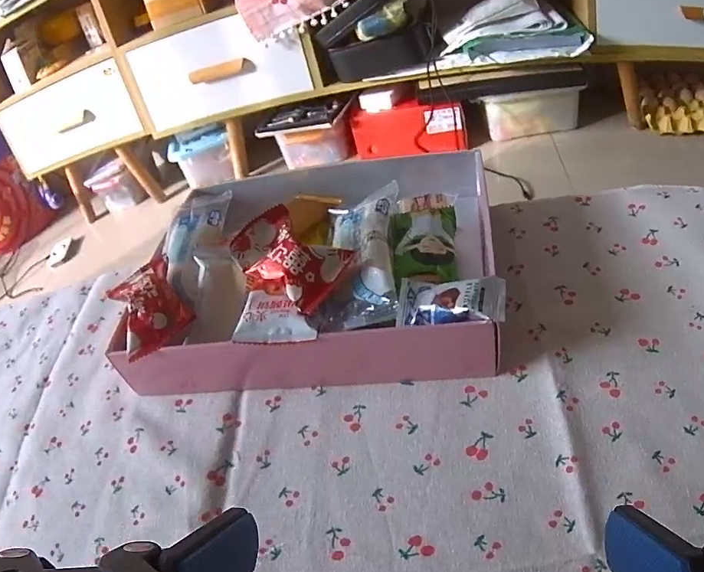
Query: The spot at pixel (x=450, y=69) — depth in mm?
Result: 1023
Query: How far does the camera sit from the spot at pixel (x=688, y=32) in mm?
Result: 898
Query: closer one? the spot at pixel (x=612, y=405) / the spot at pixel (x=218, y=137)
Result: spot at pixel (x=612, y=405)
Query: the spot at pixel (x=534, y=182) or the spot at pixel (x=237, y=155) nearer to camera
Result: spot at pixel (x=534, y=182)
